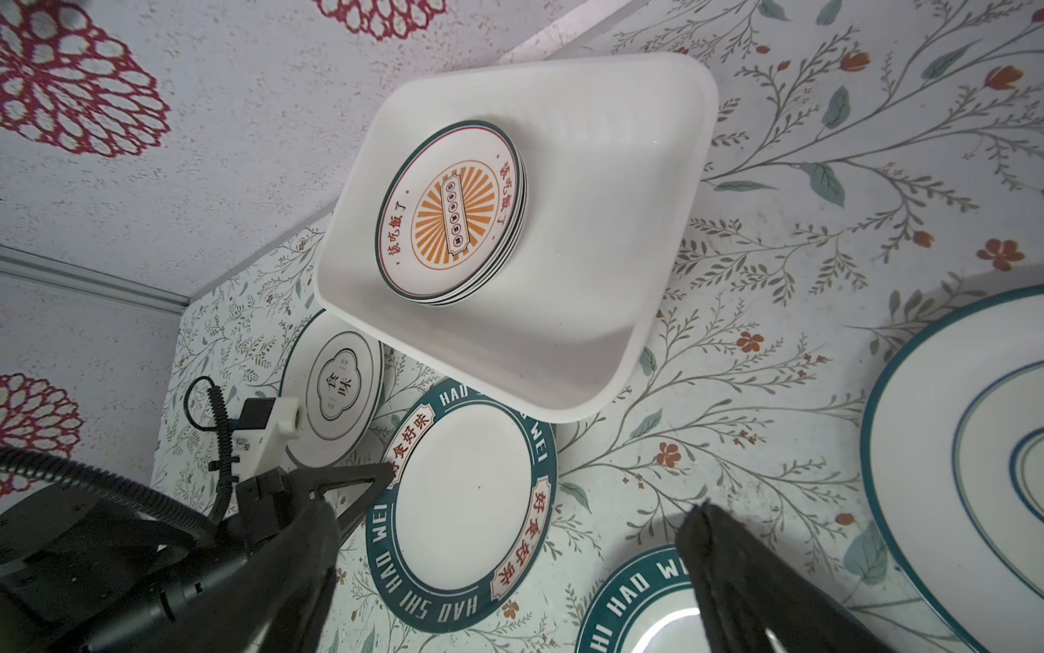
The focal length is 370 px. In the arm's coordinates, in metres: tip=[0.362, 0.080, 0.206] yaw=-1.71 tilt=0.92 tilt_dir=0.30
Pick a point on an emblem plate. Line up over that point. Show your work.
Emblem plate: at (334, 390)
Where the gripper would land: (654, 487)
Gap right in the image ≈ -0.355 m
Gap up in the image ≈ 0.087 m
Image right, in the arm's axes = (cos(yaw), sin(yaw)) = (cos(-1.71), sin(-1.71)) = (-0.139, -0.990)
Image up, in the arm's axes = (-sin(yaw), cos(yaw)) = (0.990, -0.139)
Move = gap right × image right + gap up × image up = -0.355 × (-0.139, -0.990) + 0.087 × (0.990, -0.139) = (0.135, 0.339) m
Target = tip + move = (0.362, 0.080) + (0.135, 0.339) = (0.497, 0.419) m
Length of the move = √(0.135² + 0.339²) = 0.365 m
Lined up before the move (within 0.02 m)? 0.365 ≥ 0.02, so no
